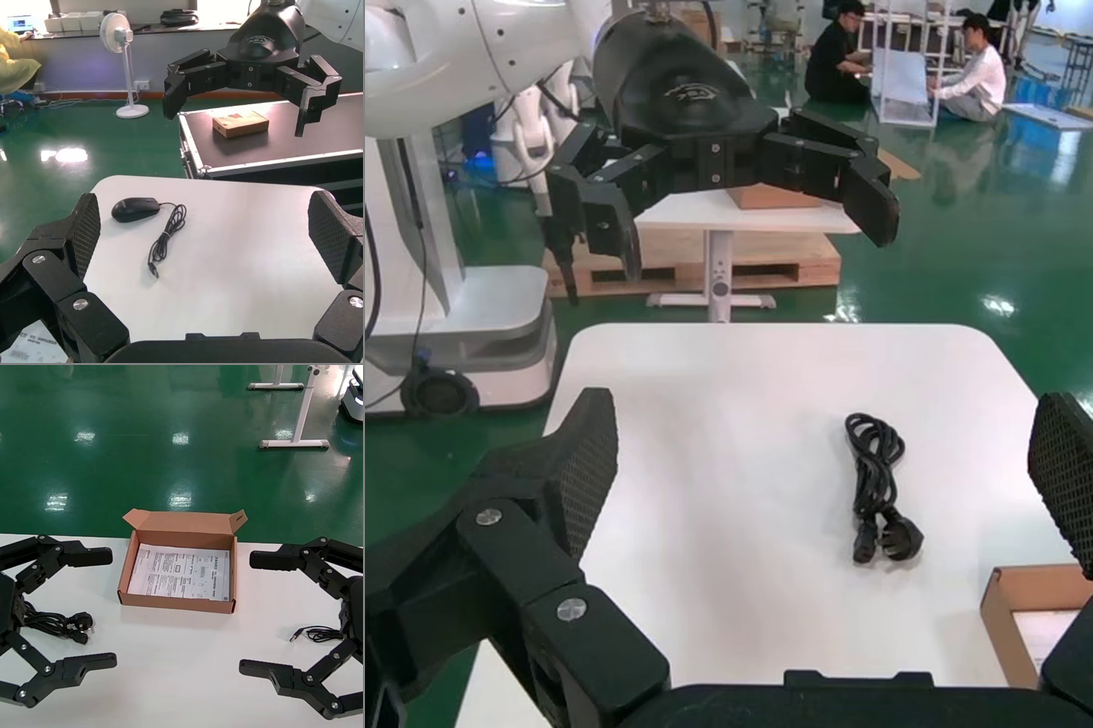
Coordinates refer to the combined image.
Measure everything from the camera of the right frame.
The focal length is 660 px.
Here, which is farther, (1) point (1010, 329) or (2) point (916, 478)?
(1) point (1010, 329)

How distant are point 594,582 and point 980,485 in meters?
0.368

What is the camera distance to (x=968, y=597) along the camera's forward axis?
0.524 meters

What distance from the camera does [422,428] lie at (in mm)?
1939

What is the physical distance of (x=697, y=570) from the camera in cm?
56.9

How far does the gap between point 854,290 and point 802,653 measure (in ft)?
7.458

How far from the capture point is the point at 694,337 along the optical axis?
88.4 centimetres

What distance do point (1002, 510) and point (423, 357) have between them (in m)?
1.627

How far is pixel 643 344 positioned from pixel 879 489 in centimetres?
39.3

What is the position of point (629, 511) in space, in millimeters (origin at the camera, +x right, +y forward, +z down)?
(-92, 631, 139)

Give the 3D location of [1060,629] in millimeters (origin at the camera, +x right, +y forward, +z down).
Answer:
(254, 482, 204)

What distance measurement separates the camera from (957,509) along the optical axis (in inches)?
23.75

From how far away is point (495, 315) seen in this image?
1.871 meters

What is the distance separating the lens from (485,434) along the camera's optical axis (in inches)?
74.99

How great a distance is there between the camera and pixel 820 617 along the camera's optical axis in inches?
20.46

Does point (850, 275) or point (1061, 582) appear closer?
point (1061, 582)
